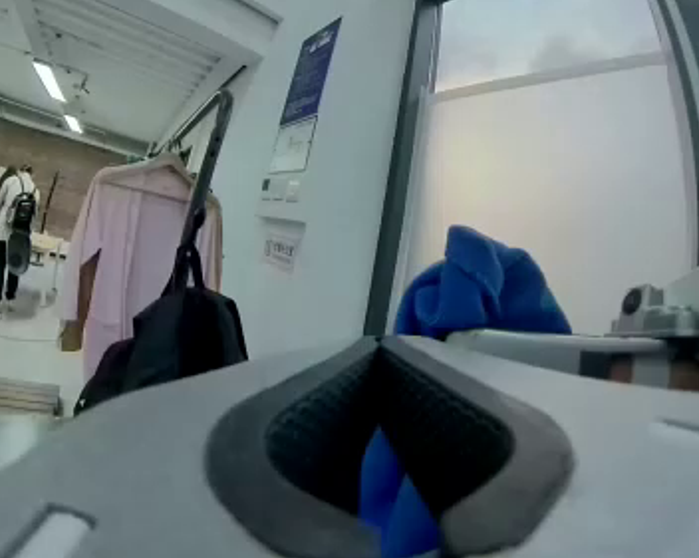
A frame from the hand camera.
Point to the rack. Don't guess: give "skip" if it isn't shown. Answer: (207, 167)
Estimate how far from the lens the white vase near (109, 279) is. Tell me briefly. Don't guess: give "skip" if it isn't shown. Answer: skip
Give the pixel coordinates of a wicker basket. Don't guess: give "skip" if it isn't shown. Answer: skip
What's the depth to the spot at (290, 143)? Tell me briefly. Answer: The depth is 107.1 cm.
